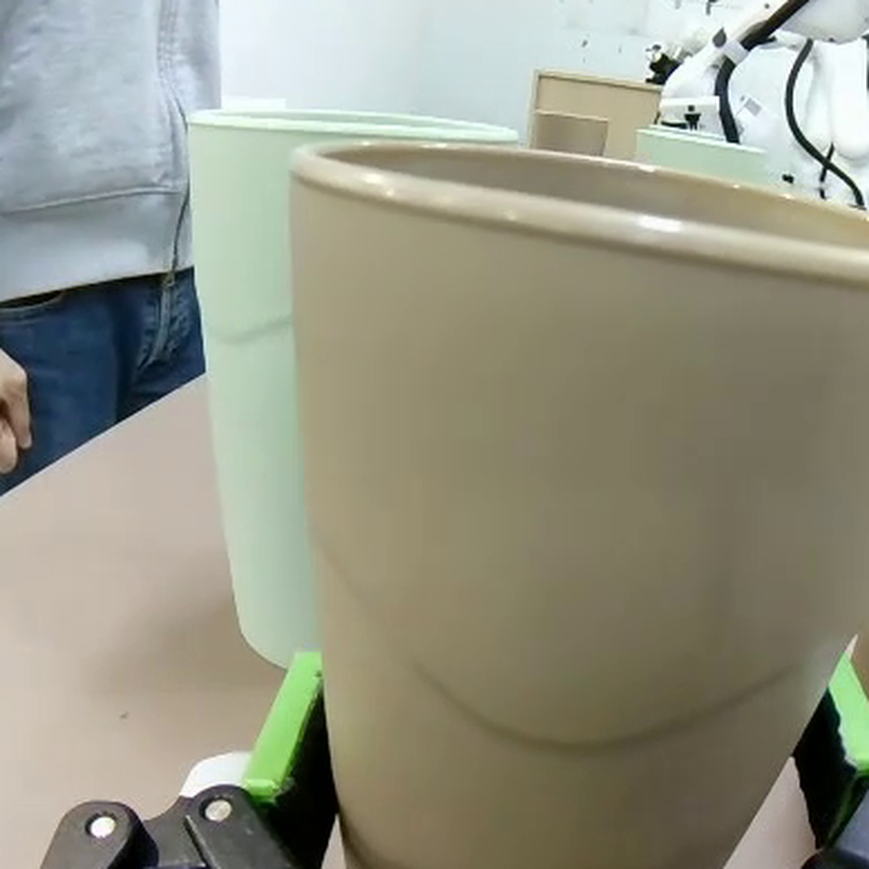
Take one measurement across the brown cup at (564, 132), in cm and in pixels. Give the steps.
True size ≈ 8.4 cm
Endpoints: (533, 129), (606, 138)
Apparent size = √((606 − 533)² + (138 − 129)²) = 74 px
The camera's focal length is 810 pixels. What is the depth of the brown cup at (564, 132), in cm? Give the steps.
Depth = focal length × true size / apparent size = 810 × 8.4 / 74 = 91.9 cm
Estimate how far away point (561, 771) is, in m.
0.077
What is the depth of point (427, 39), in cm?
342.4
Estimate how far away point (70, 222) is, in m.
0.571
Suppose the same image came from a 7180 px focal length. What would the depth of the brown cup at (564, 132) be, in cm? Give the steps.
Depth = focal length × true size / apparent size = 7180 × 8.4 / 74 = 815.0 cm
